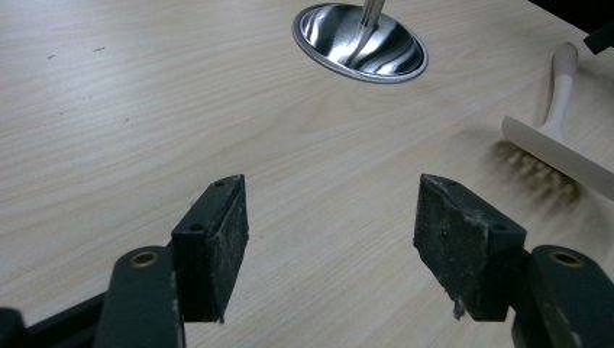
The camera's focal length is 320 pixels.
[request] What distance is the surface at (32,163) from the camera at? (Unit: cm)
[reply] 18.3
[request] Is distance camera to the surface at (425,94) smaller than 10 centimeters?
[reply] no
[request] How far back from the lens is the surface at (55,105)? (Unit: cm)
[reply] 21.1
